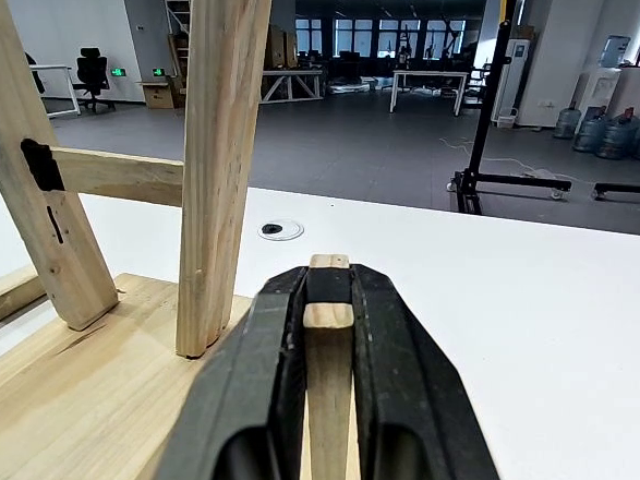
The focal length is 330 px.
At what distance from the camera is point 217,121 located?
129 millimetres

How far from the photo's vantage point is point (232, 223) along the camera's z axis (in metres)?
0.168

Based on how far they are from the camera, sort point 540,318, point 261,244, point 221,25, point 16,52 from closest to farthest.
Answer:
point 221,25 → point 16,52 → point 540,318 → point 261,244

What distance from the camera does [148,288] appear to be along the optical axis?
24.6 cm

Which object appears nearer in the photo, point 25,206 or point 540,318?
point 25,206

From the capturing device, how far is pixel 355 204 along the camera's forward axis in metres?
0.427

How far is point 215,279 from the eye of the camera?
0.170 metres

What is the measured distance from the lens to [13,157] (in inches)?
6.60

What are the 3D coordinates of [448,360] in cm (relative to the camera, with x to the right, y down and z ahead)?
(2.4, 2.3, 6.1)

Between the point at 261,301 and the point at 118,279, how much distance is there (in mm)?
233

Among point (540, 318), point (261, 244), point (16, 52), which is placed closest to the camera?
point (16, 52)

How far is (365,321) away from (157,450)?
13.8 centimetres

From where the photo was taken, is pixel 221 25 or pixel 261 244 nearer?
pixel 221 25

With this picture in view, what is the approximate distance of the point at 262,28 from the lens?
132 mm

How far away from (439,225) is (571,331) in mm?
169

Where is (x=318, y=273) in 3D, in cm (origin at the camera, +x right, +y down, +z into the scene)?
(0.0, 0.9, 9.2)

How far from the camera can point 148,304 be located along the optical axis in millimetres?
230

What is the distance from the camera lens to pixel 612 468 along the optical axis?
160 millimetres

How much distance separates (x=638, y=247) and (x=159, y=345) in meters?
0.448

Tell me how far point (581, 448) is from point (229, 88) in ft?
0.804

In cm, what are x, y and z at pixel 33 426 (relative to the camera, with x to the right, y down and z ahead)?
(-13.9, 9.0, 15.3)

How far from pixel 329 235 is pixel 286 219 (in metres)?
0.062
